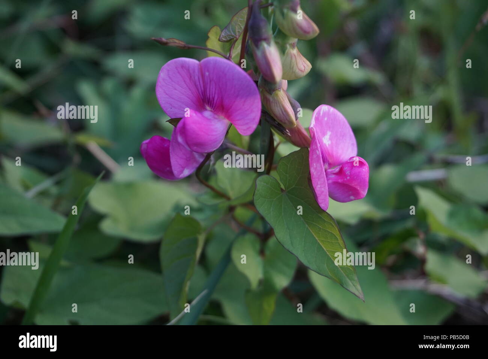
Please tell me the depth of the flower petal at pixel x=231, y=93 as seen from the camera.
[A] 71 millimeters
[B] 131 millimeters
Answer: B
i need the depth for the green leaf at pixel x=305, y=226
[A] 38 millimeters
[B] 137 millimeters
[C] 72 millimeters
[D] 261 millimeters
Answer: B
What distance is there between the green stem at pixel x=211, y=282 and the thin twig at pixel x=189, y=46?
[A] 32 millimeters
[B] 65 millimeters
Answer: B
